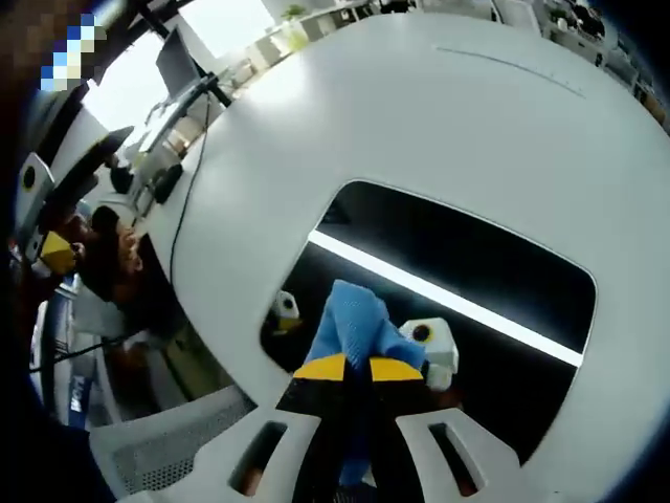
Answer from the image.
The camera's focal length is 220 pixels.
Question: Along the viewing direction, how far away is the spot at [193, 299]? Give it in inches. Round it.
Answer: 8 in.

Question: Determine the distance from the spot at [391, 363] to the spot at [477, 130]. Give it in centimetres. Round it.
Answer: Approximately 21 cm.

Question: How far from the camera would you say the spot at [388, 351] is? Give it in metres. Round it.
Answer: I'd estimate 0.11 m.

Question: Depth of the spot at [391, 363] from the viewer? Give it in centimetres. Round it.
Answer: 10 cm.

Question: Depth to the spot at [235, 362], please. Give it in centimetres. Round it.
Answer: 16 cm, roughly.

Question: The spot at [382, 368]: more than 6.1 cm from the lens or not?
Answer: Yes

